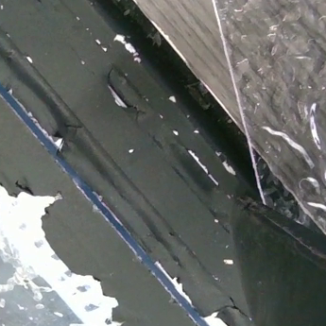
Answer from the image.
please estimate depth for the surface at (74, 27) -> About 5.9 inches from the camera.
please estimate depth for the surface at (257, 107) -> About 5.5 inches from the camera.
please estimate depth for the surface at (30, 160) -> About 7.2 inches from the camera.
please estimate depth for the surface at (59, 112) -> About 6.6 inches from the camera.
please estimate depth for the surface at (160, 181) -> About 6.5 inches from the camera.
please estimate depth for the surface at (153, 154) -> About 6.4 inches from the camera.
